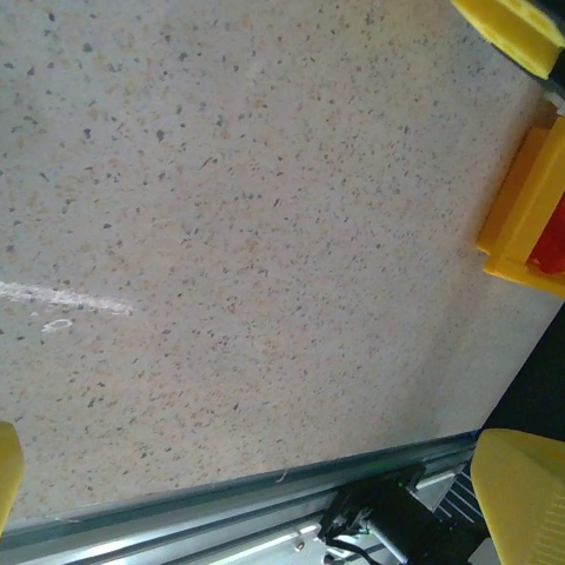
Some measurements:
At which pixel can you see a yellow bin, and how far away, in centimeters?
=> (520, 218), 33.7 cm
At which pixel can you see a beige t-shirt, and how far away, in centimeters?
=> I don't see the beige t-shirt anywhere in the frame.
